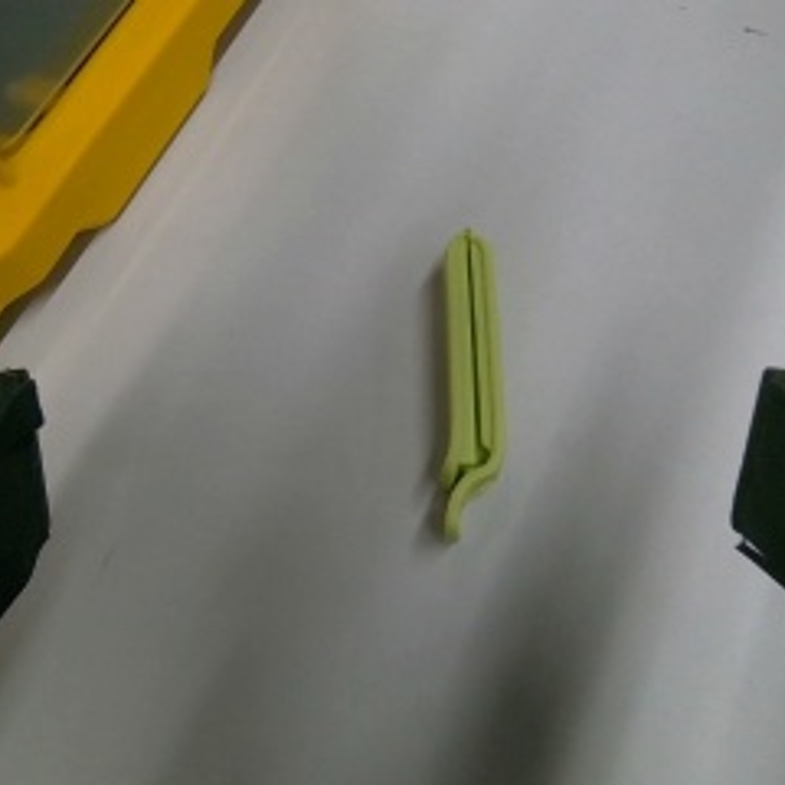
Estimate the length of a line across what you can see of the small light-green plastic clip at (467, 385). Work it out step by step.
Actual size ≈ 1.1 cm
Endpoints: (447, 385), (503, 386)
Apparent size = √((503 - 447)² + (386 - 385)²) = 56 px
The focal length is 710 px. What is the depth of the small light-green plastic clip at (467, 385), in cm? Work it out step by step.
Distance from the camera = focal length · actual size / apparent size = 710 · 1.1 / 56 = 13.9 cm
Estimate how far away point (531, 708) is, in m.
0.13
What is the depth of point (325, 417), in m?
0.15
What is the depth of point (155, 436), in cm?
15.8
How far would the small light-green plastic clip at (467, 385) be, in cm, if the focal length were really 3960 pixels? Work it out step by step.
Distance from the camera = focal length · actual size / apparent size = 3960 · 1.1 / 56 = 77.8 cm
